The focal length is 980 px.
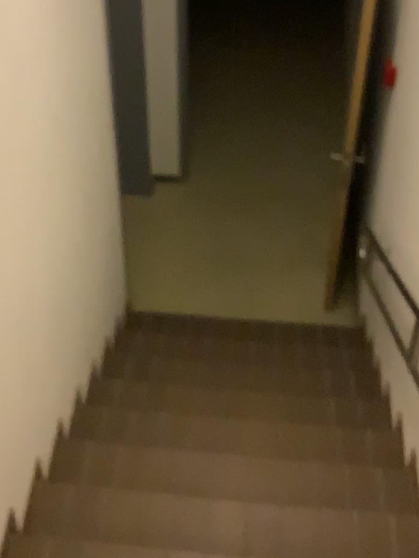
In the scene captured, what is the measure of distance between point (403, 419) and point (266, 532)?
85 centimetres

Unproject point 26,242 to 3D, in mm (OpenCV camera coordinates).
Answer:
(-496, -98, 2631)

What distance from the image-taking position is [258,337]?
457cm

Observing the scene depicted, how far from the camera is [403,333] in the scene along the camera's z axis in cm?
357

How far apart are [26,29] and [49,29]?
248mm

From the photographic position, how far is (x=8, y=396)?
261 cm

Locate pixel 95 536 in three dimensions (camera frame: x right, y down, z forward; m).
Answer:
(-0.32, 0.72, 2.79)

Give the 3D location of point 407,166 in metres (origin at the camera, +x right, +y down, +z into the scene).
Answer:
(0.77, -0.44, 3.81)

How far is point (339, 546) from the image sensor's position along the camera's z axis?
9.28ft

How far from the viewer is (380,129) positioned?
14.8 feet

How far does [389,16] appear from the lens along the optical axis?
14.4 feet

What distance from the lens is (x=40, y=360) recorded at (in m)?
2.94

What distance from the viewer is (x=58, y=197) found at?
9.78 feet

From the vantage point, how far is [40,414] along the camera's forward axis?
9.91 feet
